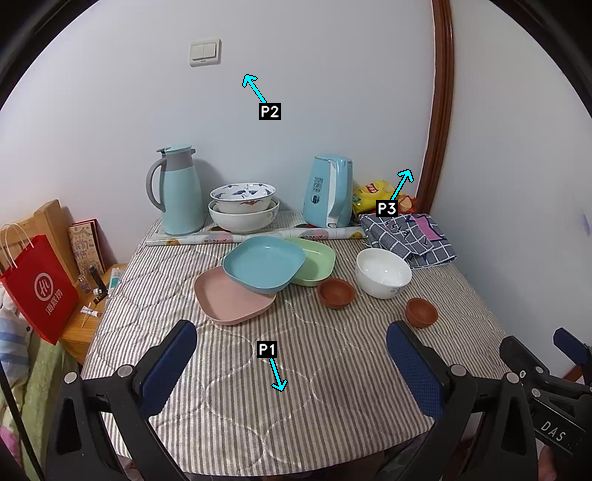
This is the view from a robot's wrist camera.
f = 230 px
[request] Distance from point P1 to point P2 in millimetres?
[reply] 739
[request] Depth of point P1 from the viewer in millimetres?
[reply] 281
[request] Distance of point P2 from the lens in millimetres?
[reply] 489
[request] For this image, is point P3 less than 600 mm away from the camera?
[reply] no
